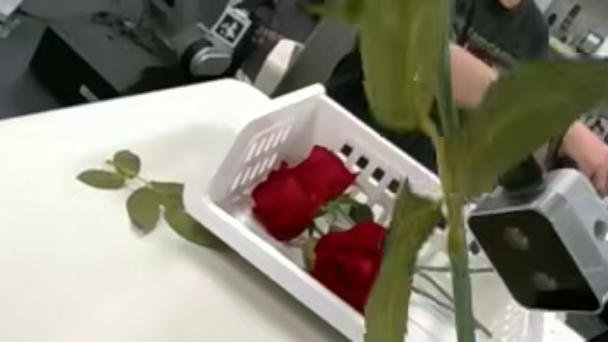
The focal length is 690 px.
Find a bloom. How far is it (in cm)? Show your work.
Position in the image: (286, 204)
Edges: (263, 224), (335, 155)
Size in the image = √((335 - 263)² + (224 - 155)²) = 100 px
Real size ≈ 11.1 cm
Distance = focal length × real size / size in the image = 690 × 11.1 / 100 = 76.6 cm
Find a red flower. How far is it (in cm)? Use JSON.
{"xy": [351, 267], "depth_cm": 64.4}
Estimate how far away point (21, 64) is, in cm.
226.2
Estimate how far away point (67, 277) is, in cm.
52.1
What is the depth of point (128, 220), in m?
0.62
